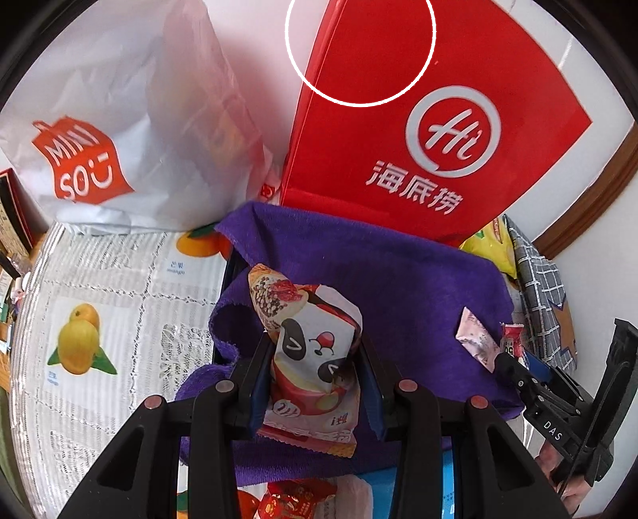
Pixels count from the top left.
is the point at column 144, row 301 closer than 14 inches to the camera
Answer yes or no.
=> Yes
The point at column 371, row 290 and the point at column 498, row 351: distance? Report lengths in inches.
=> 7.4
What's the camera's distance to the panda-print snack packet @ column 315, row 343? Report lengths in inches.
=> 3.5
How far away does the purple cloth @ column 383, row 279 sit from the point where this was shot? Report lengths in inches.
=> 9.6
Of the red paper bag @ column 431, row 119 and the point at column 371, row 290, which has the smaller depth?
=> red paper bag @ column 431, row 119
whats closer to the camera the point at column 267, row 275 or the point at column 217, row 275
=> point at column 267, row 275
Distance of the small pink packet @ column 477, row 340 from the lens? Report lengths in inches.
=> 8.6
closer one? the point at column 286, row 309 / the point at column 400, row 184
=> point at column 286, row 309
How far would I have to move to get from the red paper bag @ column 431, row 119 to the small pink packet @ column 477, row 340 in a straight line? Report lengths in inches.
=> 8.7
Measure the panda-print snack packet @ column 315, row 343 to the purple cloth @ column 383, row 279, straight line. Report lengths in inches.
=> 6.7
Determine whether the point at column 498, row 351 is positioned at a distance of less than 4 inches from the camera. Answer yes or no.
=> No
